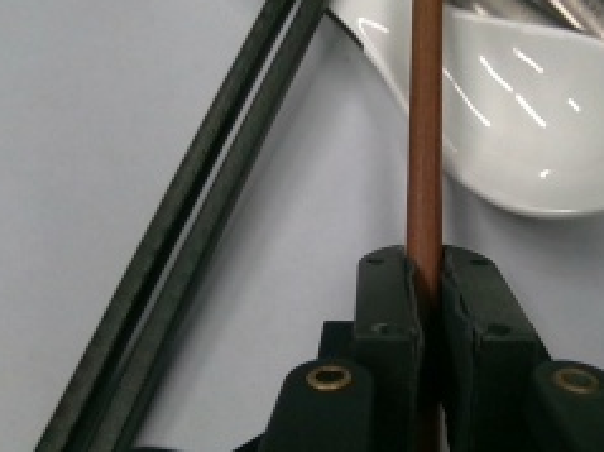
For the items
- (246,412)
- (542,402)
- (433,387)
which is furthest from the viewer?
(246,412)

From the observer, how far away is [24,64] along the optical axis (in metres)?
0.149

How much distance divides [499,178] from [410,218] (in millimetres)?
19

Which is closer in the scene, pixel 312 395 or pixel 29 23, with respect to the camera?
pixel 312 395

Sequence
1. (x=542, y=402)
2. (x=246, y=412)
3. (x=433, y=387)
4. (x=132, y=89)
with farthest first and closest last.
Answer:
(x=132, y=89), (x=246, y=412), (x=433, y=387), (x=542, y=402)

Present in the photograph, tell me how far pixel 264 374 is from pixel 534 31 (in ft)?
0.300

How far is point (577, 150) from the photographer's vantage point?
98mm

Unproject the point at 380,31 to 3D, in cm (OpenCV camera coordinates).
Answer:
(1.8, -4.3, 12.2)

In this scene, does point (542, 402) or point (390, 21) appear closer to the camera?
point (542, 402)

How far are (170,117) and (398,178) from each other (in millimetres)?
57

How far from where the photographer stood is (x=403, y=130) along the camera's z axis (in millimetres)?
126

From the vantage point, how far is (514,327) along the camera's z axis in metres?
0.068

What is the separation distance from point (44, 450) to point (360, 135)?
91 mm

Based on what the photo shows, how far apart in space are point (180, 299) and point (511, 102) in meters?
0.079

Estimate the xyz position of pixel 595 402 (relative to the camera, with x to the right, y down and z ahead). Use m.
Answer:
(0.033, 0.020, 0.057)

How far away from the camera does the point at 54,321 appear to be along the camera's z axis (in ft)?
0.401

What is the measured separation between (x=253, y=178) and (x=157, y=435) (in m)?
0.058

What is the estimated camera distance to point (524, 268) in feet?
0.363

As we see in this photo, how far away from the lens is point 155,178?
0.431 feet

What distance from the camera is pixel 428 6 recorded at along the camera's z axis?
11.8cm

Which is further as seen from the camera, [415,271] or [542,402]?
[415,271]

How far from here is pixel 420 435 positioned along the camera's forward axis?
8.0 centimetres

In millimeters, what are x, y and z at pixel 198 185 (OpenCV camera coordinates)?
(-21, -8, 120)
